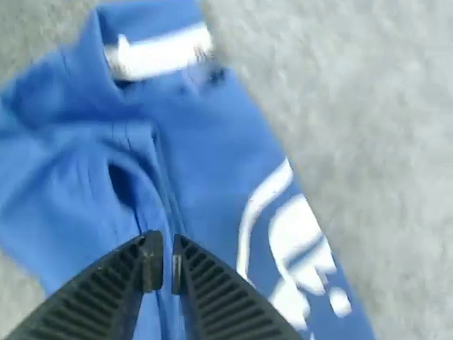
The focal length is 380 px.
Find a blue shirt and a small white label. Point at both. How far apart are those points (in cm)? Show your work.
Blue shirt: at (76, 161), depth ≈ 15.8 cm
Small white label: at (147, 59), depth ≈ 14.9 cm
Offset across the image ≈ 4.9 cm
Depth offset = 15.8 − 14.9 = 0.9 cm
Straight-line distance = √(offset across the image² + depth offset²) = √(4.9² + 0.9²) = 5.0 cm
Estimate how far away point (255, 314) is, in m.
0.093
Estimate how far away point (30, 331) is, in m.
0.084
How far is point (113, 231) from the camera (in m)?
0.166
